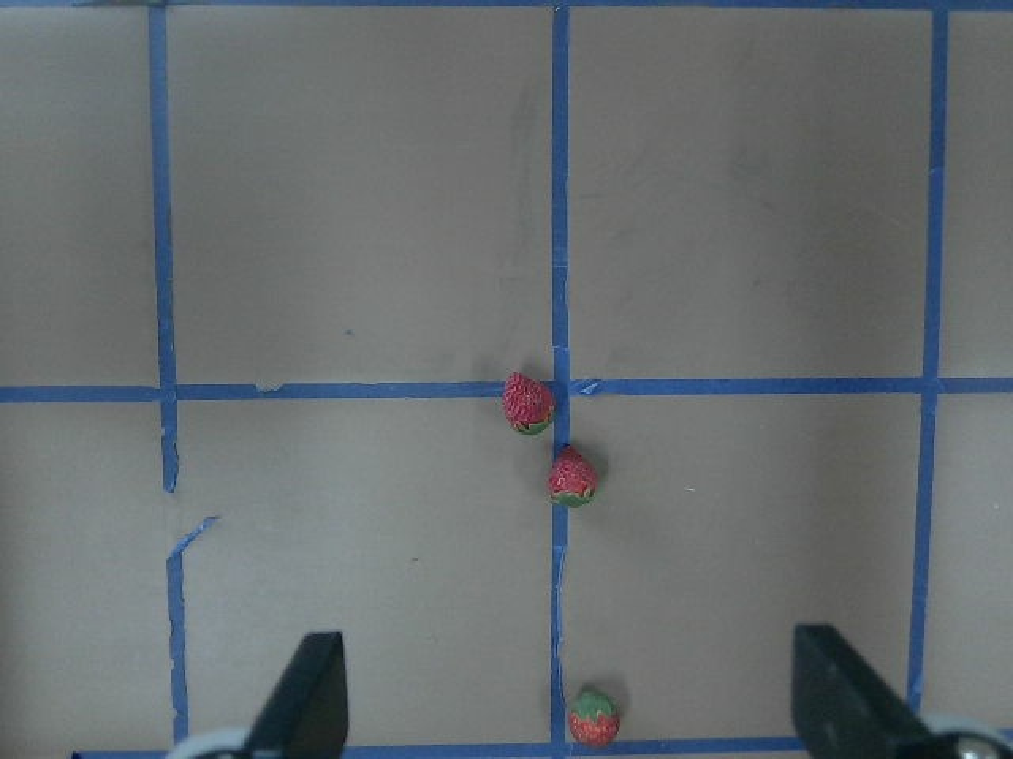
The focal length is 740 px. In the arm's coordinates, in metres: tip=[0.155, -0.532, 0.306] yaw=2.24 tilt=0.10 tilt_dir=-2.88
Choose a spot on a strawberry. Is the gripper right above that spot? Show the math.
Strawberry: at (529, 404)
Where the gripper would land: (515, 468)
Error right in the image ~ 0.008 m
Error up in the image ~ 0.041 m
Image right, in the arm's axes = (cos(yaw), sin(yaw)) = (cos(2.24), sin(2.24)) = (-0.620, 0.784)
Image up, in the arm's axes = (-sin(yaw), cos(yaw)) = (-0.784, -0.620)
Move = error right * image right + error up * image up = 0.008 * (-0.620, 0.784) + 0.041 * (-0.784, -0.620) = (-0.037, -0.019) m
Target = tip + move = (0.155, -0.532) + (-0.037, -0.019) = (0.118, -0.551) m
Length of the move = sqrt((-0.037)**2 + (-0.019)**2) = 0.042 m
Lined up (within 0.02 m)? 0.042 >= 0.02, so no
